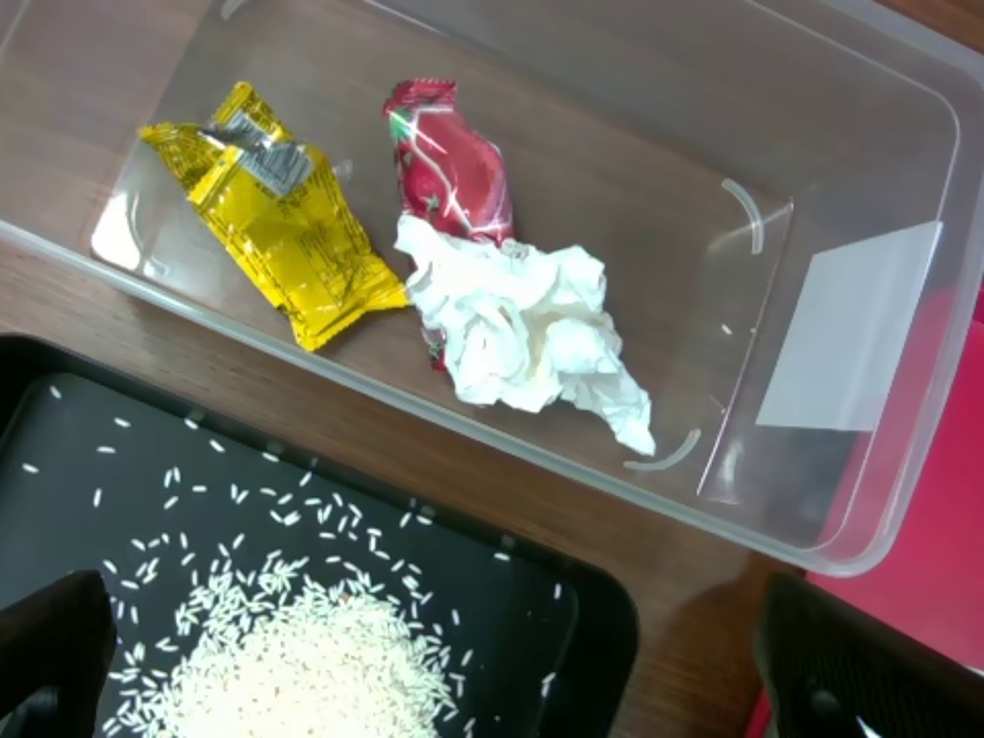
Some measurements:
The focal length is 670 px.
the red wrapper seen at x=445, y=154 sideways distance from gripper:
right 0.3 cm
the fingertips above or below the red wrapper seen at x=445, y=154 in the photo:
below
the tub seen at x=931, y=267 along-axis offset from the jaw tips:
15.0 cm
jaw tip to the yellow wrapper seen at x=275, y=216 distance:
18.3 cm
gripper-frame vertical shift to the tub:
up 0.5 cm
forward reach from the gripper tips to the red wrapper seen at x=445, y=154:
19.9 cm
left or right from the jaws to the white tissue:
right
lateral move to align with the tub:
right 17.0 cm
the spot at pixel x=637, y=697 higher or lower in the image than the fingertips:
lower
